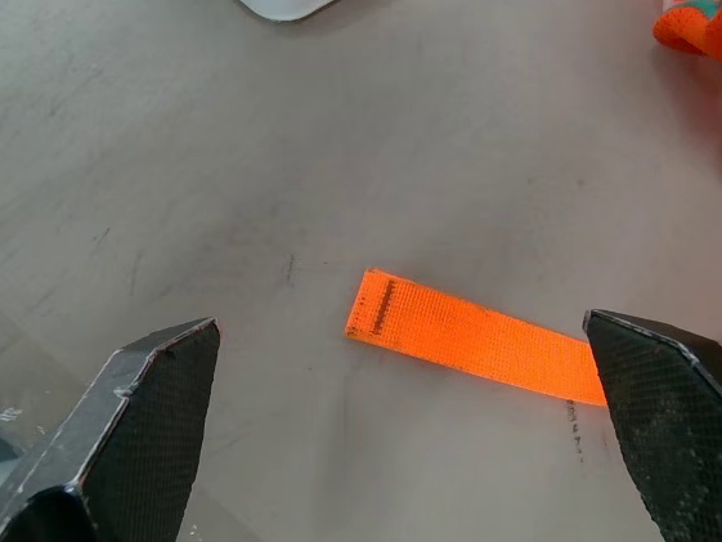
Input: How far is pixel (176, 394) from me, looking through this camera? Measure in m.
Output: About 0.079 meters.
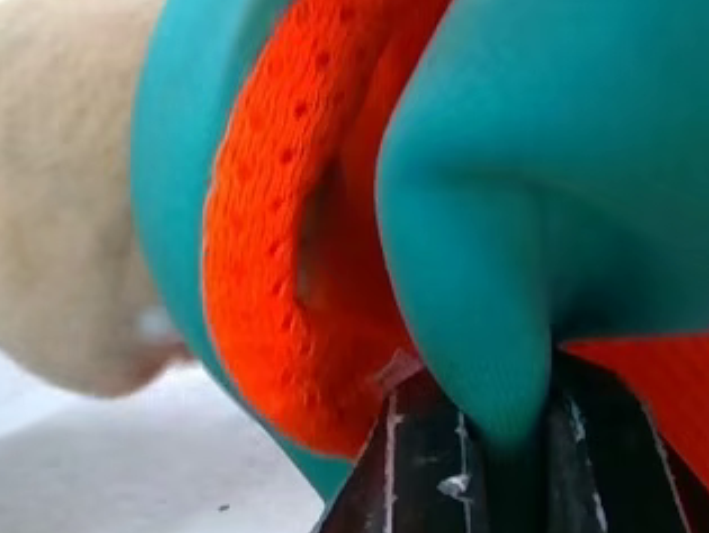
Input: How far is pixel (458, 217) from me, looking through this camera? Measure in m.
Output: About 0.068 meters.
